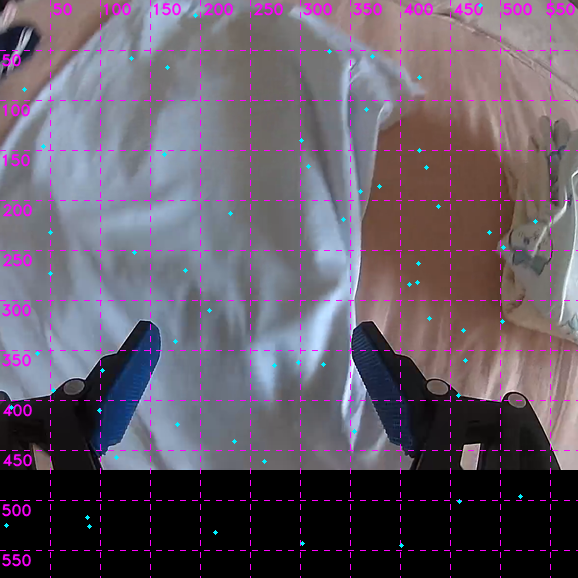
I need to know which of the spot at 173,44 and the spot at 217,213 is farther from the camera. spot at 173,44
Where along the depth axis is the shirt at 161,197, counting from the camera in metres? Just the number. 0.206
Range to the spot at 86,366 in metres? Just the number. 0.166
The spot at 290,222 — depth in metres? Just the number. 0.204
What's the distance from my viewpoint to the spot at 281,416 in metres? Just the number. 0.168
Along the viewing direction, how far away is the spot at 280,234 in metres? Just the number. 0.201
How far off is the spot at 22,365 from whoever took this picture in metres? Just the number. 0.158
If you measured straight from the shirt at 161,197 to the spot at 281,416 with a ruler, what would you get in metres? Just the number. 0.173
